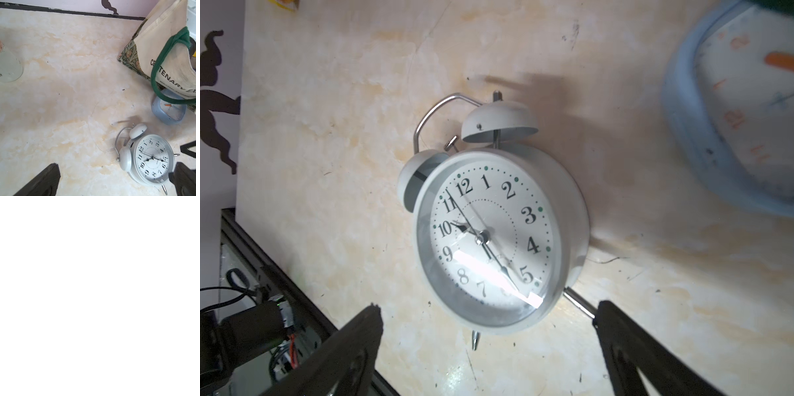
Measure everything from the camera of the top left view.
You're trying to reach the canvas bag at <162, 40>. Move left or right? right
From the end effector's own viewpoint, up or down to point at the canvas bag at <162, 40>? up
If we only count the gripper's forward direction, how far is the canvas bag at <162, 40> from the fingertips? 21.7 cm
